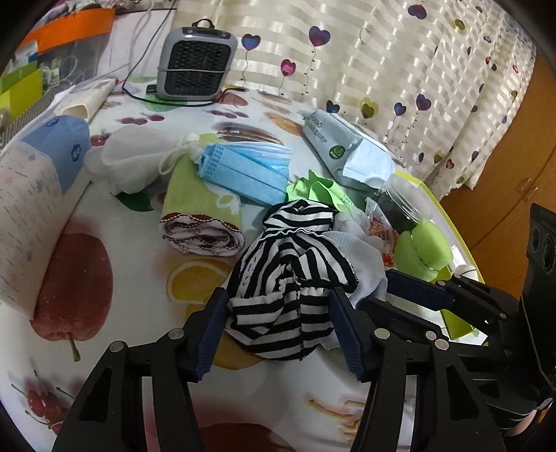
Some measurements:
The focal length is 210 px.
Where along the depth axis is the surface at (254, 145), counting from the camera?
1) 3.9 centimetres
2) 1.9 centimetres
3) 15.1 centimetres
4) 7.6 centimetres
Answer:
3)
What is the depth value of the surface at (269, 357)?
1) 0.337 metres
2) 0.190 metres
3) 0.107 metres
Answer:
3)
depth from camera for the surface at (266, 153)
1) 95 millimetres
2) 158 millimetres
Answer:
2)
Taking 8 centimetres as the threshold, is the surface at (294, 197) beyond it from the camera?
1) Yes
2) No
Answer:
1)
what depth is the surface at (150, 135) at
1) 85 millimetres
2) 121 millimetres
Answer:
2)
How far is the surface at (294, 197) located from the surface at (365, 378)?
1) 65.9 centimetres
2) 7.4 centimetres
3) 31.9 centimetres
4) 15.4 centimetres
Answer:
4)
